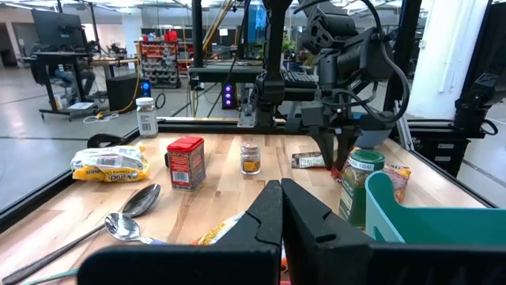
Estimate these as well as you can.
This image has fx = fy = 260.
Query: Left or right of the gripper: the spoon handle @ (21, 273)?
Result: left
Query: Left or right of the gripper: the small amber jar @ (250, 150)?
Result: left
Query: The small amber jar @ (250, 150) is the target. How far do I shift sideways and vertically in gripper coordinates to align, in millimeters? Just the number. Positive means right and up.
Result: (-22, -126)
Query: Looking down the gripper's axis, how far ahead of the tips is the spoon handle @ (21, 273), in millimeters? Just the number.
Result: 122
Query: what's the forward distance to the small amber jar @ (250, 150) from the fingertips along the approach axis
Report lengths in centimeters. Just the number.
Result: 37.7
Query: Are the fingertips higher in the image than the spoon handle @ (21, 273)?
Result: yes
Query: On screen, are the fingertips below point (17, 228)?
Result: no
